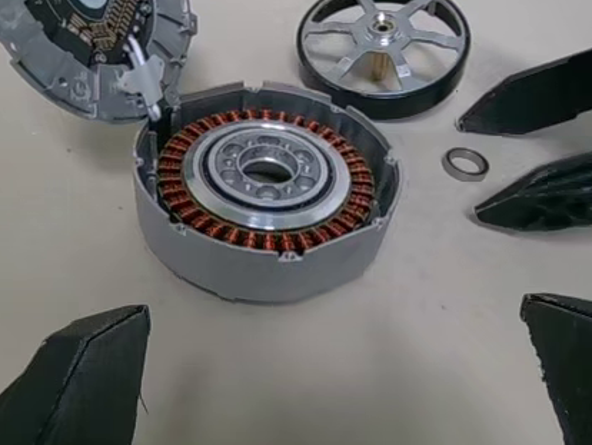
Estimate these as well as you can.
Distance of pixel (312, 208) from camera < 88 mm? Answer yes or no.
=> no
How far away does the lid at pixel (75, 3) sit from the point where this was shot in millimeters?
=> ~166 mm
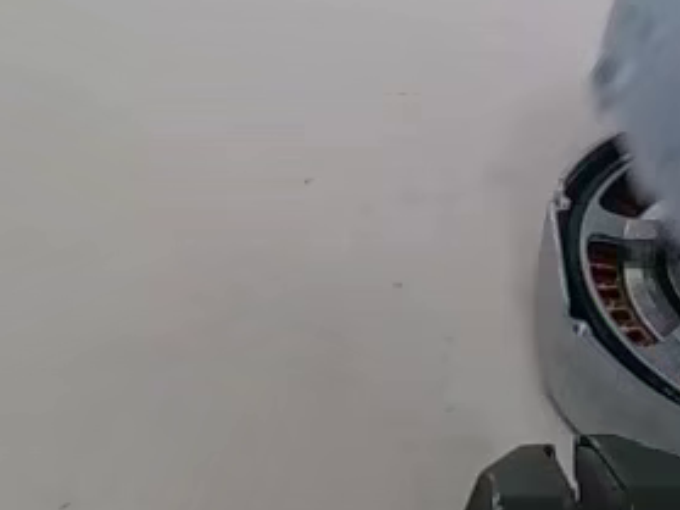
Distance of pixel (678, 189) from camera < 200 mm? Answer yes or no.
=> yes
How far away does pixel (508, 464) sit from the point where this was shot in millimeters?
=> ~89 mm
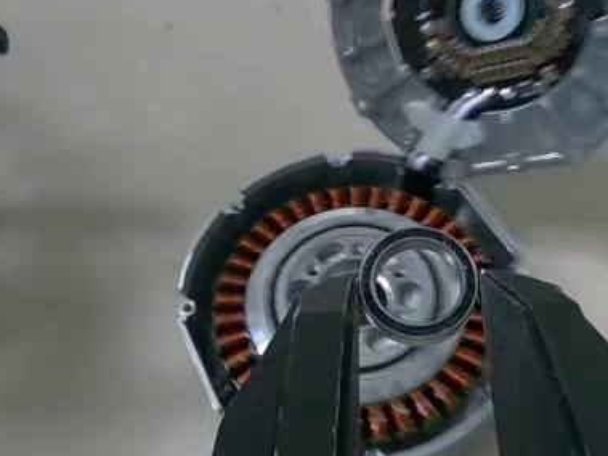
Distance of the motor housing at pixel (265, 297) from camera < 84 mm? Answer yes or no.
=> no
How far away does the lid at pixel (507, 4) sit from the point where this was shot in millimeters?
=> ~161 mm
